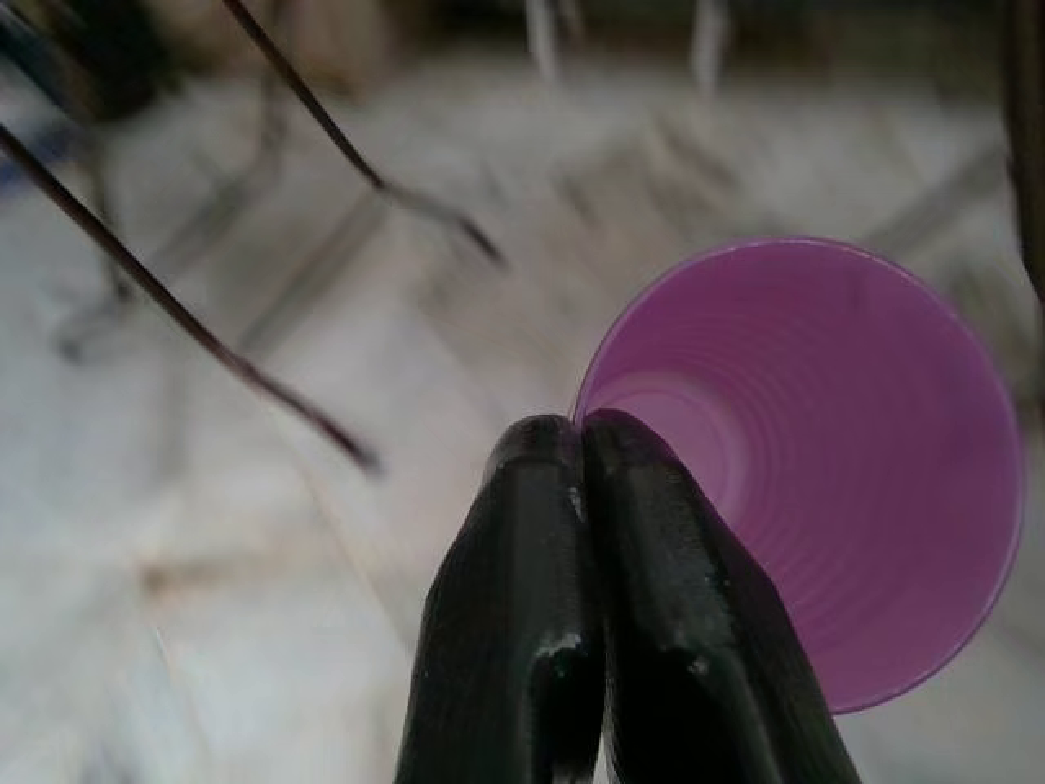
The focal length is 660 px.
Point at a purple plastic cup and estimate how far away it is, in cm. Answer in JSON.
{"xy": [828, 400], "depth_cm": 14.8}
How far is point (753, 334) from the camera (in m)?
0.143
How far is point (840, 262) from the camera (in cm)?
11.9
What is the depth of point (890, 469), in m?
0.138
